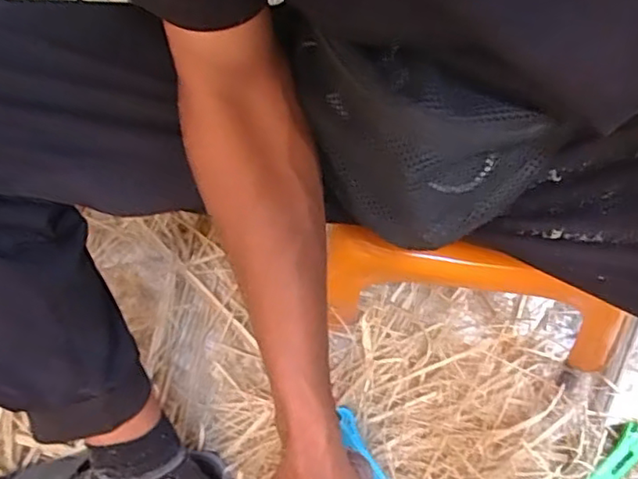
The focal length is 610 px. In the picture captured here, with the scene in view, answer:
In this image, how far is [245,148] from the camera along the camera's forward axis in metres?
0.368

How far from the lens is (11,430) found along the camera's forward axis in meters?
0.678

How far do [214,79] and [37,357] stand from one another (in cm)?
25.3

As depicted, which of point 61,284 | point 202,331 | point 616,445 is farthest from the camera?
point 202,331

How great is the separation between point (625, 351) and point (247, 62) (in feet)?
1.727

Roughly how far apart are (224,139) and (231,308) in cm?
36.0

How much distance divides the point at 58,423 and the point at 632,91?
469 millimetres

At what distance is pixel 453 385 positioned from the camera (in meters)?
0.647

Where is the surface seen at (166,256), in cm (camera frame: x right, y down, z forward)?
(-17.8, 2.0, 73.8)

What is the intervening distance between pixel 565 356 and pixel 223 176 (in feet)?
1.541

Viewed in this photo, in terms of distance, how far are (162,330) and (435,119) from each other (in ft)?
1.624

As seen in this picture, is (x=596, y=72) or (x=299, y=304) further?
(x=299, y=304)

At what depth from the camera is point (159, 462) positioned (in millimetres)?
539

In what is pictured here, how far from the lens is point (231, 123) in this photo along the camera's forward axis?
0.363 meters

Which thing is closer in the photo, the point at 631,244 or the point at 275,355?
the point at 631,244

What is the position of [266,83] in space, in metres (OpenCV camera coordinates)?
(-0.031, -0.094, 0.365)

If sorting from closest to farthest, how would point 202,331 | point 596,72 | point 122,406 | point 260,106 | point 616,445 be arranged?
point 596,72 < point 260,106 < point 122,406 < point 616,445 < point 202,331

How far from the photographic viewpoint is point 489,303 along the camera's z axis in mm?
688

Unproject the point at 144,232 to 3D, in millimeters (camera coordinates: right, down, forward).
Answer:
(-214, -10, 773)

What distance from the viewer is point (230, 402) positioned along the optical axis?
2.217 feet

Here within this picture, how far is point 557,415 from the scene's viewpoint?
0.617 m

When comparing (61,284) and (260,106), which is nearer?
(260,106)

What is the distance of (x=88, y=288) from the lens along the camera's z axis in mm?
477
